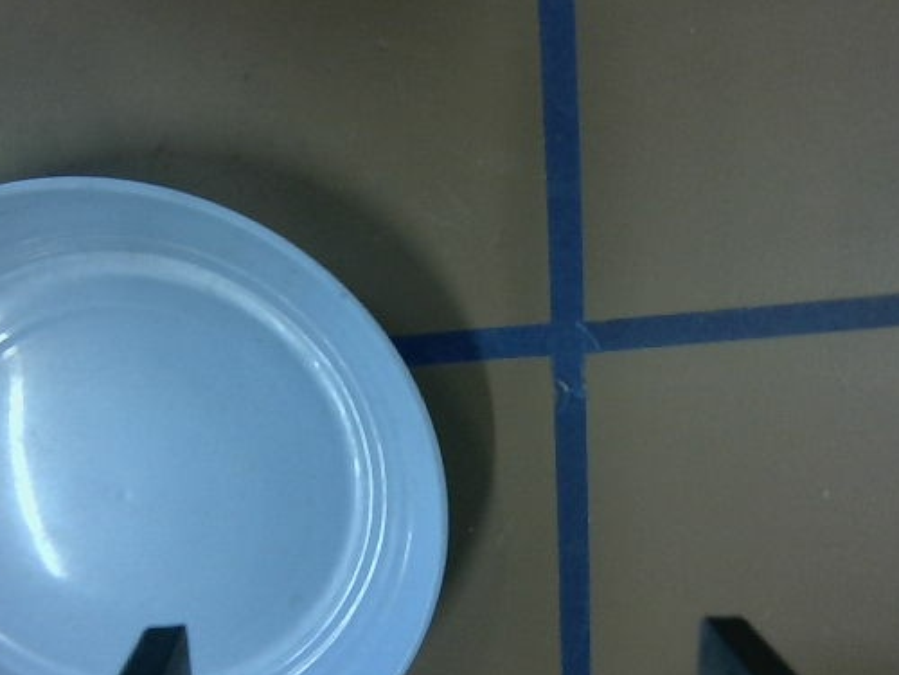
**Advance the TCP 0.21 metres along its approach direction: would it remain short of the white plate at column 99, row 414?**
No

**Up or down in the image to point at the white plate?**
Up

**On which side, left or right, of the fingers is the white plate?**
Left

